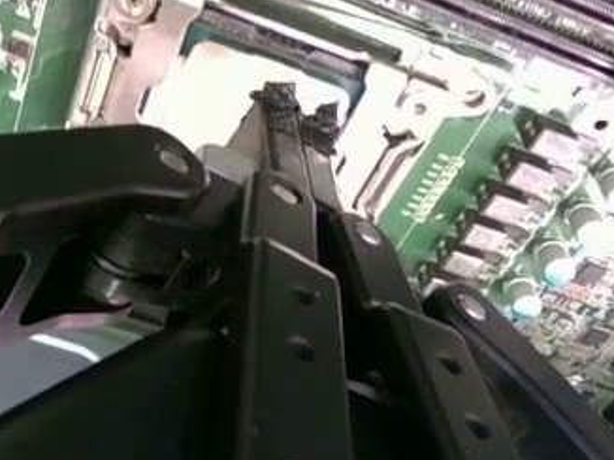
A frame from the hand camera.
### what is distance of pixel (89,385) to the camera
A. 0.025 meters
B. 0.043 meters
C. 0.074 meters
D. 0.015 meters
C

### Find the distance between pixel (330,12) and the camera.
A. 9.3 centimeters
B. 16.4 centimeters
B

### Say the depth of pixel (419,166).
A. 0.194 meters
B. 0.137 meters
A

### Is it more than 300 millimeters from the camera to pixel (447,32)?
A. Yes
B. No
B

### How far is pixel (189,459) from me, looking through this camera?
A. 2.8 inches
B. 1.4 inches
A

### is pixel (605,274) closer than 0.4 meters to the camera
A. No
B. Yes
B

